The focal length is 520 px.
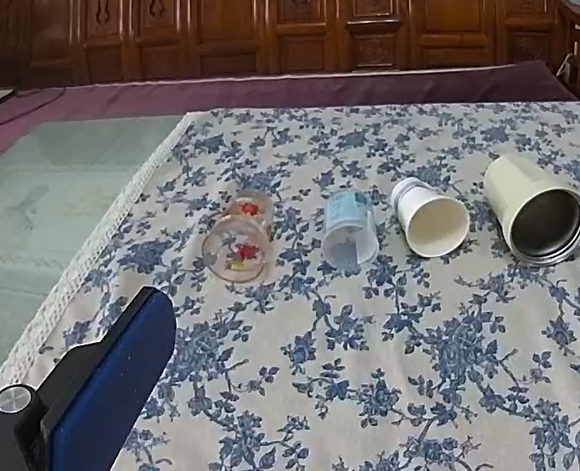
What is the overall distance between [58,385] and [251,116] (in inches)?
34.60

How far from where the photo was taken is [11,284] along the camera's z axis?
0.572 m

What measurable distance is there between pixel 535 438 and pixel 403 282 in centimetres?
21.9

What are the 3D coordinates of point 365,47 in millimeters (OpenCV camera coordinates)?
(220, -566, 1472)

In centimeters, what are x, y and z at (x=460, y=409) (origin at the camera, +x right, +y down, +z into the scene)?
(12.7, 14.1, 37.5)

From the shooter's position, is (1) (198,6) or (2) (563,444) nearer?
(2) (563,444)

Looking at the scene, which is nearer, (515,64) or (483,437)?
(483,437)

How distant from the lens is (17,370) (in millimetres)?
450

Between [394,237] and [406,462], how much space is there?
0.289 metres

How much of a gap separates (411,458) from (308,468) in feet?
0.243

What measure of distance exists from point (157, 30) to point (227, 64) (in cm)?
28.1

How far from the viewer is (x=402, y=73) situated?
1.412 metres

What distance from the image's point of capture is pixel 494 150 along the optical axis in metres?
0.726

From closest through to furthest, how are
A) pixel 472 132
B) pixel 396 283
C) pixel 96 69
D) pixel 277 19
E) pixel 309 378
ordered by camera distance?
pixel 309 378 → pixel 396 283 → pixel 472 132 → pixel 277 19 → pixel 96 69

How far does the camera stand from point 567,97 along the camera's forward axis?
3.771 feet

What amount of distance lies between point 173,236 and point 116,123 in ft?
1.513

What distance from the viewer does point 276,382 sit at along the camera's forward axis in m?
0.425

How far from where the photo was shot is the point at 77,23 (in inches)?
64.29

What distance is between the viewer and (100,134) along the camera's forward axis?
0.947 meters

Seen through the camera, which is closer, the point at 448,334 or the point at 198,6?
the point at 448,334

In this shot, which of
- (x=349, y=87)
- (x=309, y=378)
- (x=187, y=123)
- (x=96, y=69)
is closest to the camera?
(x=309, y=378)

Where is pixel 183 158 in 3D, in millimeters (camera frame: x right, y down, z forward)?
(-171, -117, 808)

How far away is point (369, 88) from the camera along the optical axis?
134.1 centimetres
